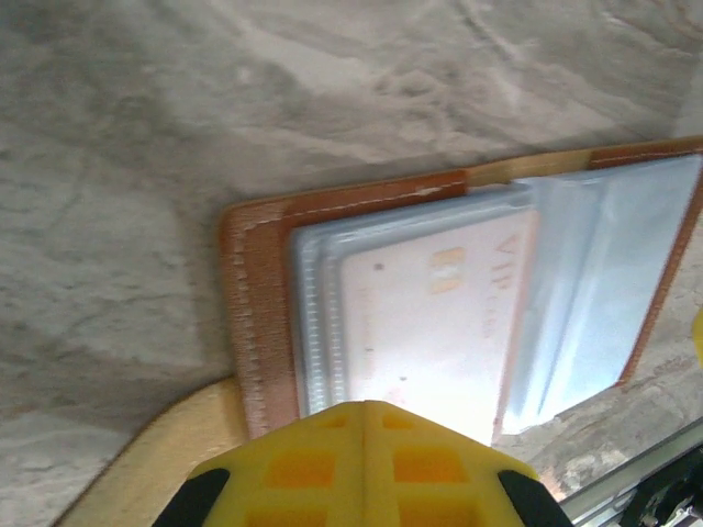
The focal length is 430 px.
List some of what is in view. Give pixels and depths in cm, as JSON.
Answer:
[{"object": "pale pink credit card", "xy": [428, 331], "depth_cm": 10.6}, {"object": "card holder", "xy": [258, 318], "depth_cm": 9.0}]

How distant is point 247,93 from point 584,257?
0.345ft

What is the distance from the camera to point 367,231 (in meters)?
0.09

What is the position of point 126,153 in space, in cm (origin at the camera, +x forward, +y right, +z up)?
(7.0, -3.8, 1.8)

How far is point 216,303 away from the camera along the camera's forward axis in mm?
90

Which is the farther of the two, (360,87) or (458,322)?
(458,322)

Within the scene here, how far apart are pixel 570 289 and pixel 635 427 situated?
190 millimetres

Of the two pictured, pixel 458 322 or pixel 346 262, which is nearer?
pixel 346 262

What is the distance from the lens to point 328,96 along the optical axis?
0.268ft

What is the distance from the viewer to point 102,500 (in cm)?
9.5

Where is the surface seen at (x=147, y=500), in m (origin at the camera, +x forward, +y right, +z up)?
(0.098, -0.048, -0.055)

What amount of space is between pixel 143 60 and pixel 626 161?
12.6cm

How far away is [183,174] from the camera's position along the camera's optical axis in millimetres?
75

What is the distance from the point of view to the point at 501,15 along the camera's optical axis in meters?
0.09

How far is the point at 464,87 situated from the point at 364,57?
26mm

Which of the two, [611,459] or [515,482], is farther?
[611,459]

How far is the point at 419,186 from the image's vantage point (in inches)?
3.75

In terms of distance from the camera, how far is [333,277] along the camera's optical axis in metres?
0.09
